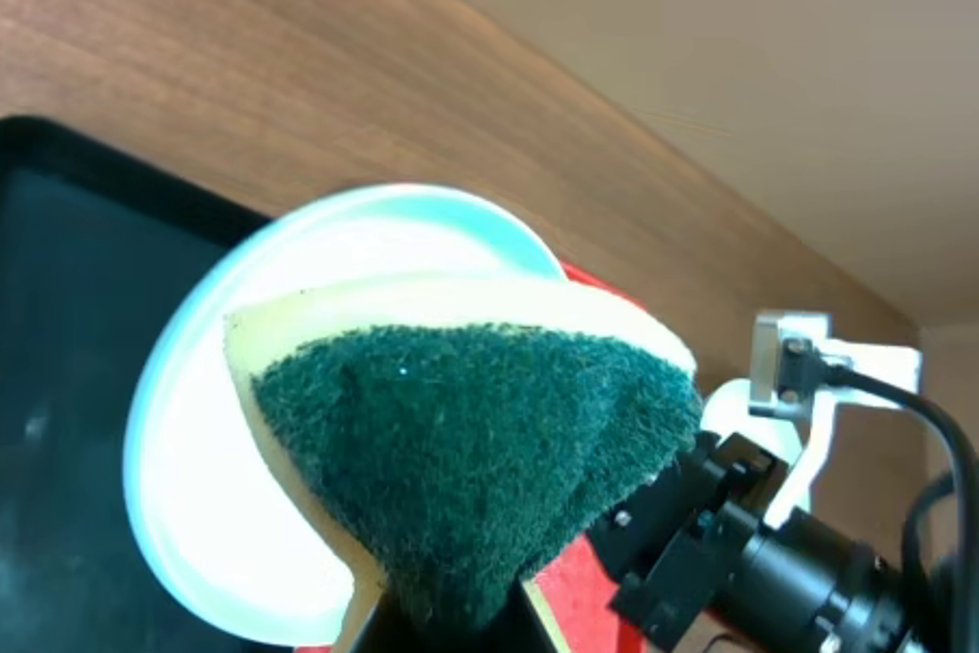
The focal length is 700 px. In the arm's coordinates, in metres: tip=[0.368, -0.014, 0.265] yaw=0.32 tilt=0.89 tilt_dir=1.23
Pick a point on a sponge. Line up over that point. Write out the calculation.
Sponge: at (472, 420)
Spot straight below the gripper: (81, 529)
Gap right in the image ≈ -0.013 m, after correcting for the viewing angle (in raw pixels, the point is right of the landing spot)
Gap up in the image ≈ 0.022 m
Image right, in the arm's axes = (cos(yaw), sin(yaw)) = (cos(0.32), sin(0.32)) = (0.949, 0.315)
Image up, in the arm's axes = (-sin(yaw), cos(yaw)) = (-0.315, 0.949)
Move = gap right × image right + gap up × image up = -0.013 × (0.949, 0.315) + 0.022 × (-0.315, 0.949) = (-0.019, 0.017) m
New position = tip + move = (0.368, -0.014) + (-0.019, 0.017) = (0.349, 0.003) m
Length of the move = √((-0.019)² + 0.017²) = 0.025 m
Lined up already (within 0.02 m)? 0.025 ≥ 0.02, so no
